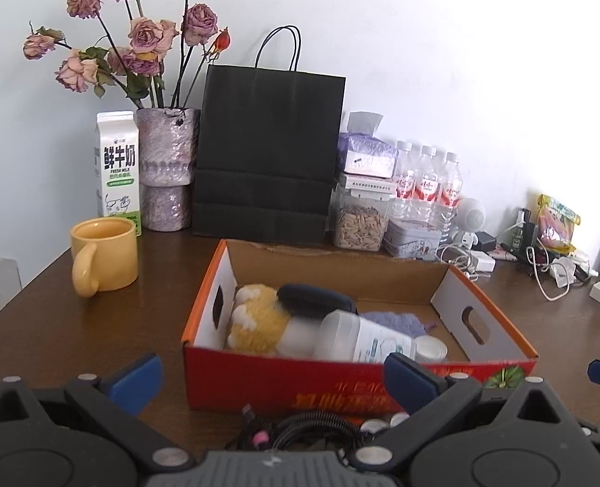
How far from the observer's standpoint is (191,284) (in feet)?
1.544

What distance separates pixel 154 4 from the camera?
0.576m

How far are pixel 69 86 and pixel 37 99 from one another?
0.335 meters

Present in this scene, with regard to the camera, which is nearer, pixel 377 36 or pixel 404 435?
pixel 404 435

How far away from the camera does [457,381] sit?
0.298 feet

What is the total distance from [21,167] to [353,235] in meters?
0.824

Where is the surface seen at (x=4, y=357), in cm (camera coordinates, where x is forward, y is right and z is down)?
(25.3, -31.2, 11.5)

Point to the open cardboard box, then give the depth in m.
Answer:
(350, 385), 0.253 m

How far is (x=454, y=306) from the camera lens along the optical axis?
1.442 ft

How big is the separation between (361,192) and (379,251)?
0.149 metres

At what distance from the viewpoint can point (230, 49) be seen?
2.090 feet

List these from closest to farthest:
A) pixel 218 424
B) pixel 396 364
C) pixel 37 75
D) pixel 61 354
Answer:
pixel 396 364 < pixel 218 424 < pixel 61 354 < pixel 37 75

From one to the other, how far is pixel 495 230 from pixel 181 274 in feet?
2.588

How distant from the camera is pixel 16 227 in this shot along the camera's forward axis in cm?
70.5

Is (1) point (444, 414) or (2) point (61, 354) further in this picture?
(2) point (61, 354)

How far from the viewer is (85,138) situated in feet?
2.170

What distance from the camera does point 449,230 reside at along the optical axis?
2.586 feet

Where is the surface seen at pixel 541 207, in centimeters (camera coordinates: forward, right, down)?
(79.3, 67.1, -11.4)
